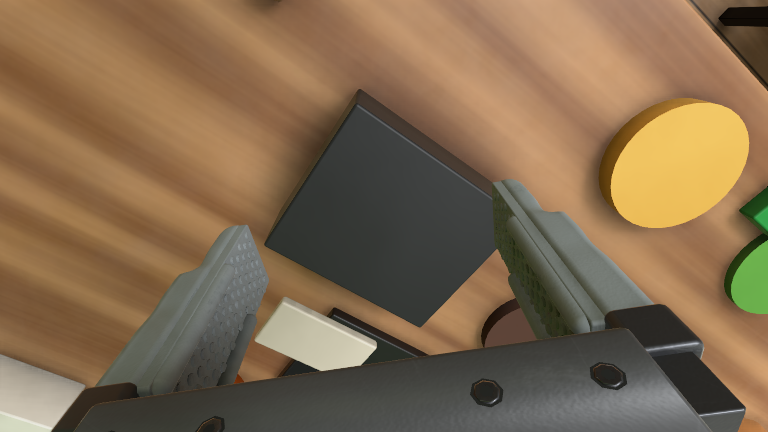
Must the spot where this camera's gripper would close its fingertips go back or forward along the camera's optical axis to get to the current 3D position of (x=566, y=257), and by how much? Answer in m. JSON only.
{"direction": "back", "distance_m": 0.057}

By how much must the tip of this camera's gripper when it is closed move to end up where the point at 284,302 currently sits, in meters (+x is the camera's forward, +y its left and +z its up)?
(0.112, 0.065, -0.053)

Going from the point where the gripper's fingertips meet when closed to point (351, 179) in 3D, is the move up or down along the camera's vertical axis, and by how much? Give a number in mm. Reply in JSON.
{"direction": "up", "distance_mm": 31}

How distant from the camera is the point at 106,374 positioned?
8.9 centimetres

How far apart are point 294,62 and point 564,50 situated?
187mm

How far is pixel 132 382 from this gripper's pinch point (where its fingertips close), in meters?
0.091

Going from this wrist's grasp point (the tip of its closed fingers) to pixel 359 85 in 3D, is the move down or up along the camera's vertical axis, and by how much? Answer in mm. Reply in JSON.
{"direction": "up", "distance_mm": 100}

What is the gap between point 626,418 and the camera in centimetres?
5.0

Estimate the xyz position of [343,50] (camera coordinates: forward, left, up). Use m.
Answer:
(0.262, 0.028, 0.113)

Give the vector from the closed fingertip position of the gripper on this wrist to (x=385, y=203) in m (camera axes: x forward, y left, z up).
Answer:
(0.103, -0.005, 0.015)

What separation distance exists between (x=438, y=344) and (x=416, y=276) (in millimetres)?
141

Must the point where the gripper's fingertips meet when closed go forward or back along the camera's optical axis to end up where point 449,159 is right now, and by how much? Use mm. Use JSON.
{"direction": "forward", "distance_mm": 115}

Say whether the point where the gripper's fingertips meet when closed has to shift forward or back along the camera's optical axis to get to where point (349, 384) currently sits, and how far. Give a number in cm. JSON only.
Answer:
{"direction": "back", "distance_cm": 9.1}

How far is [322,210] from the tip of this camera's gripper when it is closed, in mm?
111

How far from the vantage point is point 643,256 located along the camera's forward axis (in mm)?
347

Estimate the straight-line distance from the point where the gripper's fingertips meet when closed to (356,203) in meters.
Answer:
0.104

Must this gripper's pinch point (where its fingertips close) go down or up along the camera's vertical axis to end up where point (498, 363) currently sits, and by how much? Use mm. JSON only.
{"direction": "down", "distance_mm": 16}

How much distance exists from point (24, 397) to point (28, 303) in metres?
0.094

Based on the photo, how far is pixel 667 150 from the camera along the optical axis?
28.2 centimetres

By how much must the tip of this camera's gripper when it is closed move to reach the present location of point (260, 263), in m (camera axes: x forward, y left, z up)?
(0.002, 0.046, -0.012)
